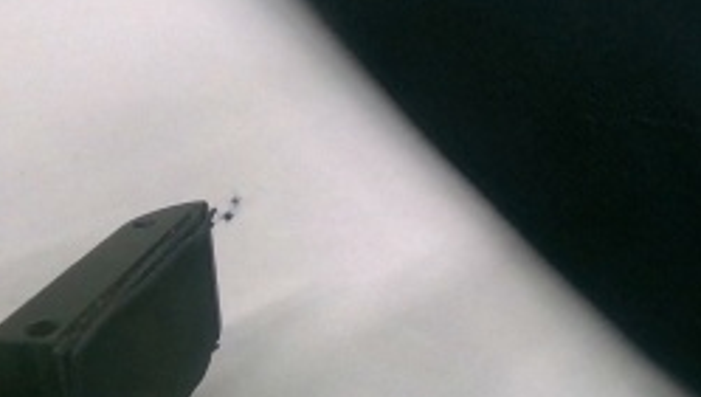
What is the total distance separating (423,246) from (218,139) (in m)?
0.052

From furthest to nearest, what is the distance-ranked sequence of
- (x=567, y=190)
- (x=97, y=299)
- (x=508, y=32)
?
(x=508, y=32), (x=567, y=190), (x=97, y=299)

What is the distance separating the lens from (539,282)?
125 millimetres

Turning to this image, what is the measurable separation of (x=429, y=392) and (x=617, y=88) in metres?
0.106

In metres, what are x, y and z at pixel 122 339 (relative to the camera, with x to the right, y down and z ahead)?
(-0.025, 0.016, 0.071)

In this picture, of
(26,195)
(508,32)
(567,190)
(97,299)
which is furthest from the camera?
(508,32)

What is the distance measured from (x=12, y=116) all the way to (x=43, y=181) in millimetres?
19

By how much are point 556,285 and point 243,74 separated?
0.295 ft

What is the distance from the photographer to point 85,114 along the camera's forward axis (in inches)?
5.53

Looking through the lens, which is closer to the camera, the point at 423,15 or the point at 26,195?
the point at 26,195

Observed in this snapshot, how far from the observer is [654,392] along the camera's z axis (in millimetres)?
112

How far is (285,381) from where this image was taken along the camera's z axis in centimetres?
11.4

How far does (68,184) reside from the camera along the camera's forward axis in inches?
5.12

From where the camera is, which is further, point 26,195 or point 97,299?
point 26,195

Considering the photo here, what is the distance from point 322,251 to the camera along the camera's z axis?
130 millimetres

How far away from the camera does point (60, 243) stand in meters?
0.123

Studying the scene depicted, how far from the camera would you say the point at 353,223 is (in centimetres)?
13.5

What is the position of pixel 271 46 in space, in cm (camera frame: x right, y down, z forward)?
(-2.0, -4.0, 16.1)

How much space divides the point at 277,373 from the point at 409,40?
99 mm

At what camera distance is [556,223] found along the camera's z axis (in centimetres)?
14.0

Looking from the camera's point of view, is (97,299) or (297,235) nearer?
(97,299)

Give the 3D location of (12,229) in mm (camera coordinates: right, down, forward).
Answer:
(-64, 6, 123)
